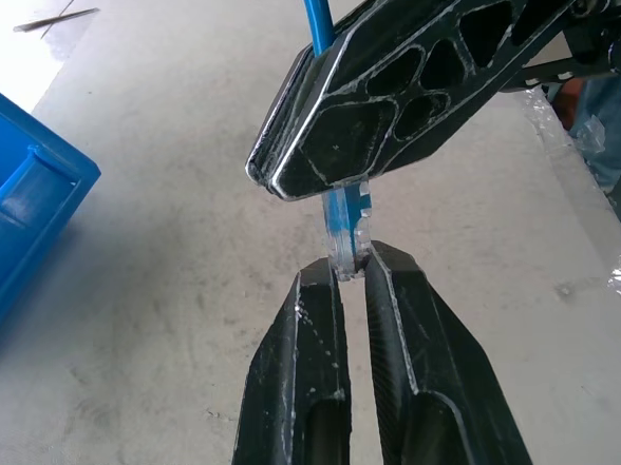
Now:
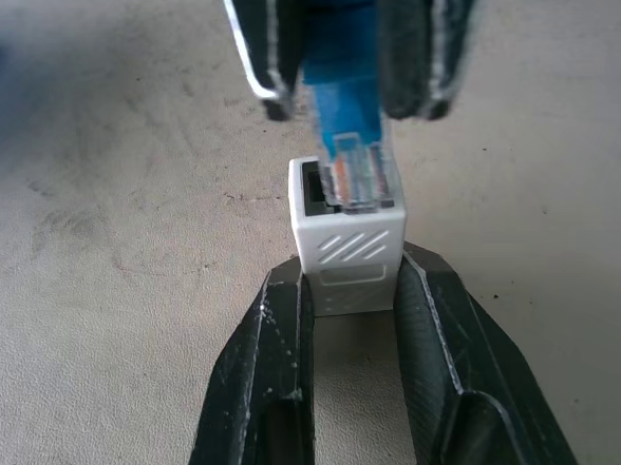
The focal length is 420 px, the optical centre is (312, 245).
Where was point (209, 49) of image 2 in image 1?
[224, 263]
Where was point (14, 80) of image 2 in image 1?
[78, 266]
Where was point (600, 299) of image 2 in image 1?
out of view
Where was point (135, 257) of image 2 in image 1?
[134, 455]
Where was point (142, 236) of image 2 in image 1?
[141, 436]
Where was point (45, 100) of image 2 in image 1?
[97, 290]
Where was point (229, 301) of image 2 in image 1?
out of view
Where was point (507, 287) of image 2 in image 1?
out of view
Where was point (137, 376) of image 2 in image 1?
out of view
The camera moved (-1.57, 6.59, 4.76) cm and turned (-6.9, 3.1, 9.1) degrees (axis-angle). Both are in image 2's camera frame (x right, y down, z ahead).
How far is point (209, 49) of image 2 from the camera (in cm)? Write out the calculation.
Same point in image 1: (224, 263)
Lens distortion: small
With the camera's turn undone = (224, 263) rotated by (6.9, -3.1, -9.1) degrees = (200, 228)
Shift in y = 228 - 49 = 179 px
Pixels from centre = 228 - 245 = -17 px
Depth = (focal length * move down - pixels from centre * move ahead) / shift = (420 * 6.59 - (-17) * 4.76) / 179 = (2767.8 - (-80.92)) / 179 = 2848.72 / 179 = 15.9 cm
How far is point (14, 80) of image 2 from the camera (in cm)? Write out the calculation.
Same point in image 1: (78, 266)
Lens distortion: too large to triangulate
Estimated depth: about 15.1 cm
